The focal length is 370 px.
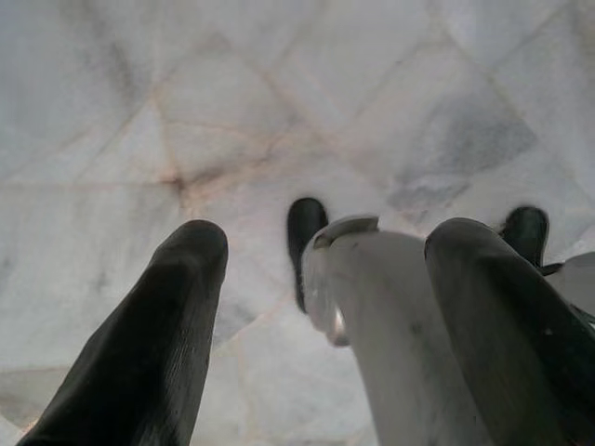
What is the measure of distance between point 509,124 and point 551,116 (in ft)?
0.224

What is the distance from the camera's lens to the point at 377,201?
1.972 ft

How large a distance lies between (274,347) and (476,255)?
591mm

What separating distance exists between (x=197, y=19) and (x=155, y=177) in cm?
24.7

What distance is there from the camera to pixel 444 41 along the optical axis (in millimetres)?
568

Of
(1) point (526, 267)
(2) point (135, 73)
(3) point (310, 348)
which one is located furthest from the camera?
(3) point (310, 348)

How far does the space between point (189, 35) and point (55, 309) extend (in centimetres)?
49.3

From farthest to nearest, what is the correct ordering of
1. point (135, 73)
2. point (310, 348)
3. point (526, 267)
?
point (310, 348) > point (135, 73) > point (526, 267)

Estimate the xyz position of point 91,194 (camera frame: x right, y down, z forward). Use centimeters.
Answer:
(-33.5, -5.2, 59.6)

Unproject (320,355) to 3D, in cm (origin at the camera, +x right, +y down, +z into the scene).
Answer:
(3.4, 21.8, 63.4)

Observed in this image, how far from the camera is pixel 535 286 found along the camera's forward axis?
0.068 m

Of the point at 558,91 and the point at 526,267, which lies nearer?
the point at 526,267

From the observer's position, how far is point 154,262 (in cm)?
7.7

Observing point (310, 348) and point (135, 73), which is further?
point (310, 348)

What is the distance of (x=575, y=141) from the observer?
0.597 m

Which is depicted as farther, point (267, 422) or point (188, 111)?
point (267, 422)

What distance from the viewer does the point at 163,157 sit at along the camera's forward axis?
585mm

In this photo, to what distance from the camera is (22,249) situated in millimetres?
611

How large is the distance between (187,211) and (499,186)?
503 mm

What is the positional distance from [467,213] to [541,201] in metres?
0.124

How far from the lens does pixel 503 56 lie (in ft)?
1.886

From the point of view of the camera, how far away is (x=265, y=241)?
60.6 centimetres

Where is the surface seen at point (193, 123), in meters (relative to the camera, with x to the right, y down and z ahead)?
(-0.165, -0.161, 0.577)
